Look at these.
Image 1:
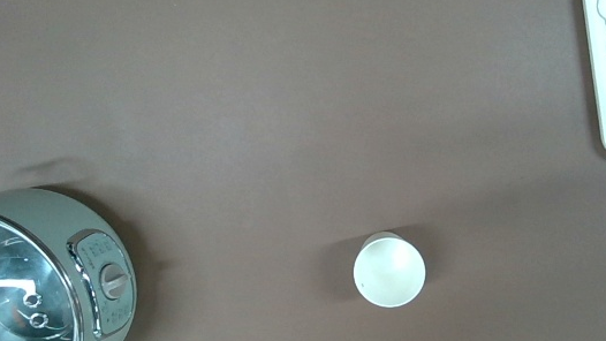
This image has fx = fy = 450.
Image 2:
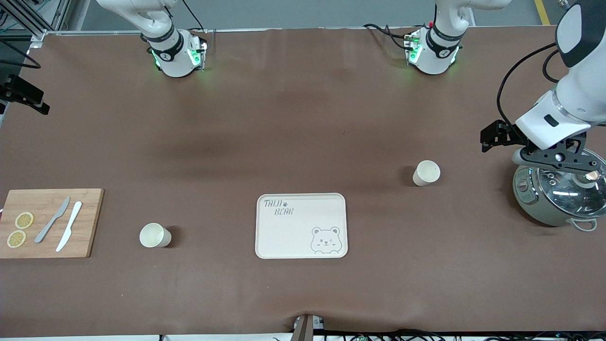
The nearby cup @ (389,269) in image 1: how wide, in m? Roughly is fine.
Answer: 0.08
